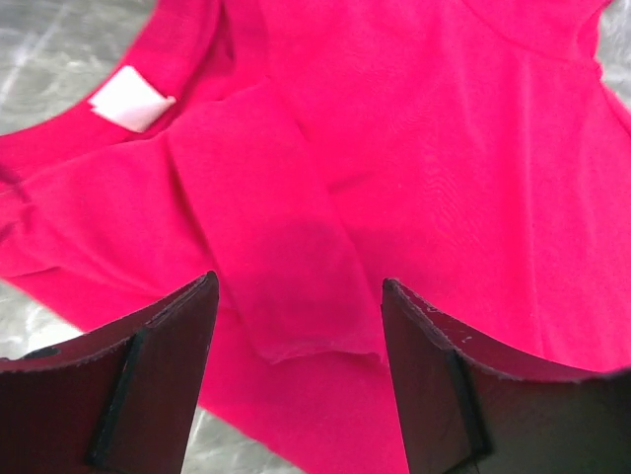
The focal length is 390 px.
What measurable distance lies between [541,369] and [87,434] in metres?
0.08

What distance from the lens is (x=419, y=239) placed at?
23.9 cm

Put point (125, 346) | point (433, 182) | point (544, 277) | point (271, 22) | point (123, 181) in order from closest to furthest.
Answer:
1. point (125, 346)
2. point (123, 181)
3. point (271, 22)
4. point (433, 182)
5. point (544, 277)

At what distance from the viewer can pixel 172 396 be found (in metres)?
0.10

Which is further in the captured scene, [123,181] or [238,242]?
[238,242]

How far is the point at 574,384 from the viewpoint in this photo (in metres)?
0.04

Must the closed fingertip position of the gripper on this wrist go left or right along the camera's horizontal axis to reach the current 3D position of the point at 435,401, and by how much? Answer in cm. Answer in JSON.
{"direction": "right", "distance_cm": 3.2}

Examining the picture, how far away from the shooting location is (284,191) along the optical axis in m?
0.22

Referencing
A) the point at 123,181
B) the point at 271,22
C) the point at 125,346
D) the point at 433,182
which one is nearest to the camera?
the point at 125,346

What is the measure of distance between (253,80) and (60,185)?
0.11 m

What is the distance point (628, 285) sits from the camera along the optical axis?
277 mm

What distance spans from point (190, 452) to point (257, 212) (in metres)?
0.14

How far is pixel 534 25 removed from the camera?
0.793 feet

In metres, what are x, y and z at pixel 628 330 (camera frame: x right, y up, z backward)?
(0.230, -0.066, -0.279)

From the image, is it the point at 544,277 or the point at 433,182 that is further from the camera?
the point at 544,277

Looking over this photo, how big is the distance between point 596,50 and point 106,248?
0.33m

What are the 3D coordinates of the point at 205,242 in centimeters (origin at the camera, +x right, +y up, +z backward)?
(-5.8, -0.2, -20.7)

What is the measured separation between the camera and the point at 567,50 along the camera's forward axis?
248mm

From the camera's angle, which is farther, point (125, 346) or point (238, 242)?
point (238, 242)

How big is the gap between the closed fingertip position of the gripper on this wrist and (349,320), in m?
0.09

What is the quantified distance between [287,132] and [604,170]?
0.738ft

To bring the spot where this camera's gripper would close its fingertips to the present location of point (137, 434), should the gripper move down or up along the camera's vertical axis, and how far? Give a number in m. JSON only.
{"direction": "down", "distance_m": 0.025}

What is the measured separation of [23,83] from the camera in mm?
189

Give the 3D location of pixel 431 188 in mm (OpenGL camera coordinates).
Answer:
(72, 32, -238)

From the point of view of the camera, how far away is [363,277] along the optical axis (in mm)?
231

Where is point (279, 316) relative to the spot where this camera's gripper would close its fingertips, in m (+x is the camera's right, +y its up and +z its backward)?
(-0.014, -0.026, -0.070)

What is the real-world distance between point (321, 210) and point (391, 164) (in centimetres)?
5.2
